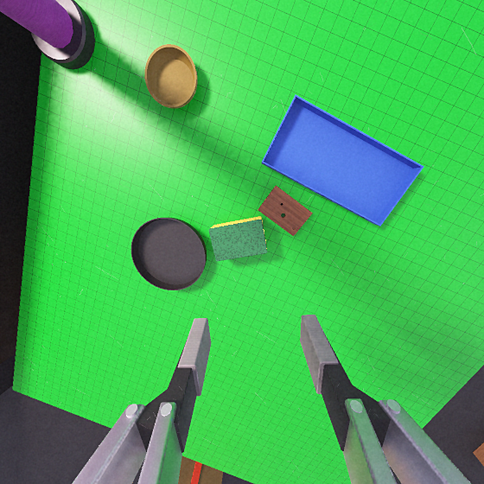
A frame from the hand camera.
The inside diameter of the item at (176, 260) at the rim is 13.9 centimeters.
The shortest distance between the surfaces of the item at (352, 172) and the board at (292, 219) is 2.0 centimeters.
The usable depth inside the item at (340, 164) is 1.8 centimeters.
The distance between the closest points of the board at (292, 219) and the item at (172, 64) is 18.6 centimeters.
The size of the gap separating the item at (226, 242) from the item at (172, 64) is 19.3 centimeters.
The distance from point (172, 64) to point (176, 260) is 32.2 centimeters.
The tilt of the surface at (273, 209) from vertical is 90°.
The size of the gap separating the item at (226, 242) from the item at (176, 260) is 2.1 centimeters.
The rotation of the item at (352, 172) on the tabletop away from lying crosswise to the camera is 27°.
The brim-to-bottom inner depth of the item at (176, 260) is 1.8 centimeters.
